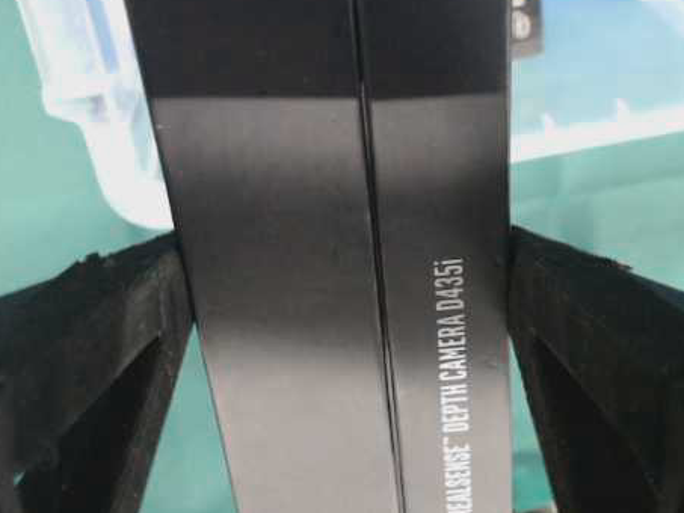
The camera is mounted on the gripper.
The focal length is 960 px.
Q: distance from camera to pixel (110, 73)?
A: Approximately 13.8 inches.
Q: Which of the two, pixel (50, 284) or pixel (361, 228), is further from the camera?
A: Pixel (361, 228).
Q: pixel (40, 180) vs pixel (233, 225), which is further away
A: Pixel (40, 180).
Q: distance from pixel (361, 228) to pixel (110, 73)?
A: Approximately 9.1 inches.
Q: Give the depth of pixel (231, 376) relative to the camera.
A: Approximately 6.4 inches.
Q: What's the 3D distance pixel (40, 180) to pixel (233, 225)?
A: Approximately 16.0 inches.
